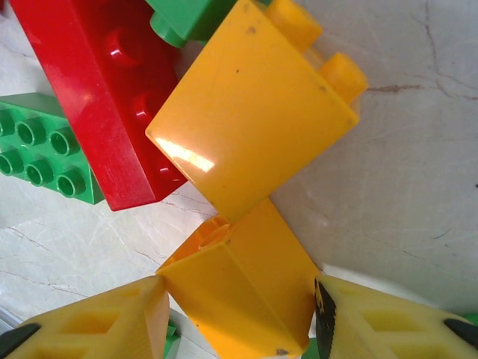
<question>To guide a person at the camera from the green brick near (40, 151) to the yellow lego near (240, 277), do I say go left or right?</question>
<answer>right</answer>
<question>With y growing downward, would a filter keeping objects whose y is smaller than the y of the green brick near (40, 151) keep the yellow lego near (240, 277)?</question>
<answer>no</answer>
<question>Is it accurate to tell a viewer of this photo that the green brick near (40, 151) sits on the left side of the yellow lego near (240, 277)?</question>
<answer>yes</answer>
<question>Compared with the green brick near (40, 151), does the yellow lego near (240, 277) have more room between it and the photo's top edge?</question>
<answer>yes</answer>
